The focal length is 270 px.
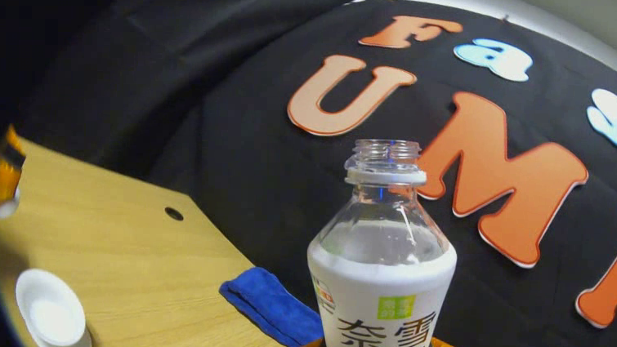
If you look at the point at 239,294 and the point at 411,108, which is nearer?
the point at 239,294

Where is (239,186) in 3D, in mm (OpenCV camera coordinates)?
(-170, 30, 630)

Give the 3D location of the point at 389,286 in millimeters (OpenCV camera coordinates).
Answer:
(21, 34, 61)

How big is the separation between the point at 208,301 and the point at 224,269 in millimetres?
128

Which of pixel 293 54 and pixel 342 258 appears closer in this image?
pixel 342 258

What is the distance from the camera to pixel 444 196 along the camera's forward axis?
16.21 inches

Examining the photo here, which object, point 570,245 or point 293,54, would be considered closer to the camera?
point 570,245

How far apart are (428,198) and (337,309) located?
406 millimetres

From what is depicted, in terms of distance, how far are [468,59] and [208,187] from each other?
31.46 inches

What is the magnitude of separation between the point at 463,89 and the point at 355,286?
0.611 meters

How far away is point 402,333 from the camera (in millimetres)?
63

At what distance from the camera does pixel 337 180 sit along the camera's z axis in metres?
0.523

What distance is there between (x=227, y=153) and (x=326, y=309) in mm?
664

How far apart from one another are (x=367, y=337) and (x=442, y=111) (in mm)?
542

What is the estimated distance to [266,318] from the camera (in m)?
0.324

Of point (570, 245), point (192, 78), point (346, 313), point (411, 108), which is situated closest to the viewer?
point (346, 313)

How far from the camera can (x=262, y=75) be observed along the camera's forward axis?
2.583 feet

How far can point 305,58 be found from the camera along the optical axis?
2.506 feet

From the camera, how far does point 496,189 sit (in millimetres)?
372

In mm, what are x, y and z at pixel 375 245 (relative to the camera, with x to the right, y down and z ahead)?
(20, 24, 72)

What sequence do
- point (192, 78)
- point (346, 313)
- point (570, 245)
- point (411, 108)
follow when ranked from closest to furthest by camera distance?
1. point (346, 313)
2. point (570, 245)
3. point (411, 108)
4. point (192, 78)

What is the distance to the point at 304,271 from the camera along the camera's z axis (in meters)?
0.482

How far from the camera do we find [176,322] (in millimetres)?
246
